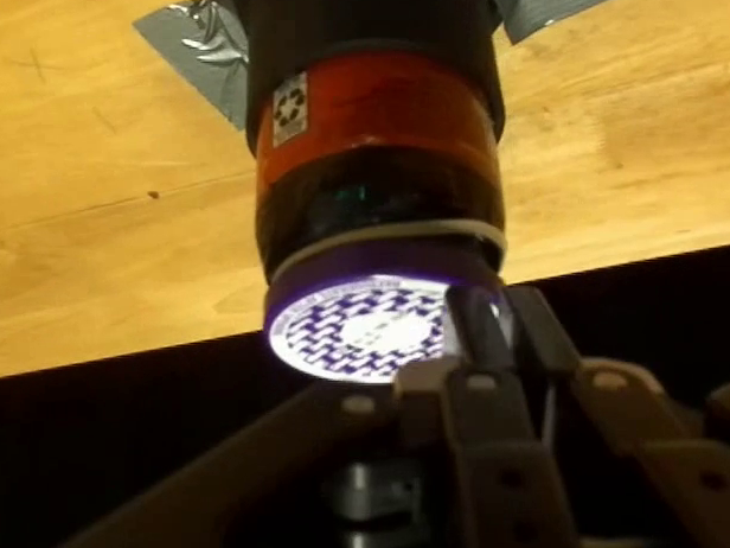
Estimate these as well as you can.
Q1. How far away does point (24, 53) sit from the point where this was shot? Round it. Answer in a sentence.
A1. From the look of it, point (24, 53) is 32 cm from the camera.

Q2. Report the depth value at point (17, 163). Round it. Answer in a sentence.
A2. The estimated depth of point (17, 163) from the camera is 38 cm.

Q3. From the camera, how far is point (141, 212)? Round it. Answer in a sentence.
A3. Point (141, 212) has a depth from the camera of 42 cm.

Q4. What distance separates point (429, 27) from the camera? Round it. Answer in a sentence.
A4. The depth of point (429, 27) is 24 cm.

Q5. Where along the depth axis is point (533, 466), counting from the camera? Round it. Answer in a sentence.
A5. The distance from the camera to point (533, 466) is 10 cm.

